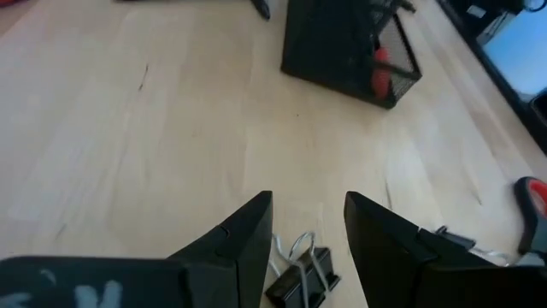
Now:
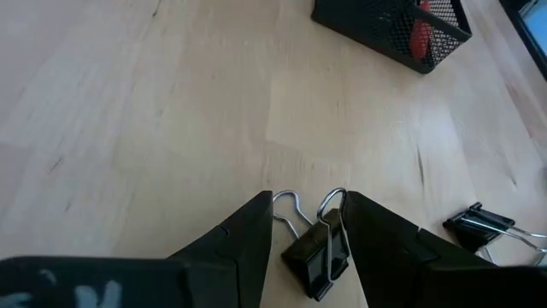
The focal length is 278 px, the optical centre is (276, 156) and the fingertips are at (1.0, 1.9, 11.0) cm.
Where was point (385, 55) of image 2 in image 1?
[350, 96]
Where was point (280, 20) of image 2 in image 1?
[253, 76]
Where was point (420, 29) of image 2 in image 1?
[379, 72]
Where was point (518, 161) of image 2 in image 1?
[482, 181]
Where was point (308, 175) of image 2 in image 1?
[281, 220]
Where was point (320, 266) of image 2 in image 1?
[298, 302]
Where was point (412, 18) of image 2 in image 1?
[370, 65]
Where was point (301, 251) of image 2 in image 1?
[283, 286]
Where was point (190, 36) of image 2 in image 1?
[172, 101]
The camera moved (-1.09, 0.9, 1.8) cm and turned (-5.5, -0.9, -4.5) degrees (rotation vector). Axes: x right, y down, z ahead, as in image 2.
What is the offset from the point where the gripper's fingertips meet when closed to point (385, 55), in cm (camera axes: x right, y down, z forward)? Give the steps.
In image 1: (350, 96)
Lens distortion: small
Without the rotation = (350, 96) rotated by (5.5, 0.9, 4.5) degrees = (362, 74)
Shift in x = 362 - 385 = -23 px
Pixels from centre = 362 - 276 = 86 px
Depth = (focal length · move right - pixels from centre · move ahead) / shift = (278 · (-1.09) - 86 · 1.8) / (-23) = (-303.02 - 154.8) / (-23) = -457.82 / (-23) = 19.9 cm
Right of the camera = (x - centre x) · depth / focal length = (385 - 276) · 19.9 / 278 = 7.8 cm
Down from the camera = (y - centre y) · depth / focal length = (55 - 156) · 19.9 / 278 = -7.2 cm
Offset = (right, down, depth) - fingertips = (7.8, -7.2, 19.9) - (1.0, 1.9, 11.0) = (6.8, -9.1, 8.9) cm
Between the fingers? no
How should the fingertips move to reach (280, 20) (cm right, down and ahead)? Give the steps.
In image 1: (253, 76)
Lens distortion: small
Without the rotation = (253, 76) rotated by (5.5, 0.9, 4.5) degrees = (264, 45)
Shift in y = 45 - 20 = 25 px
Pixels from centre = 45 - 156 = -111 px
Depth = (focal length · move down - pixels from centre · move ahead) / shift = (278 · 0.9 - (-111) · 1.8) / 25 = (250.2 - (-199.8)) / 25 = 450 / 25 = 18.0 cm
Right of the camera = (x - centre x) · depth / focal length = (280 - 276) · 18.0 / 278 = 0.3 cm
Down from the camera = (y - centre y) · depth / focal length = (20 - 156) · 18.0 / 278 = -8.8 cm
Offset = (right, down, depth) - fingertips = (0.3, -8.8, 18.0) - (1.0, 1.9, 11.0) = (-0.7, -10.7, 7.0) cm
Between the fingers? no
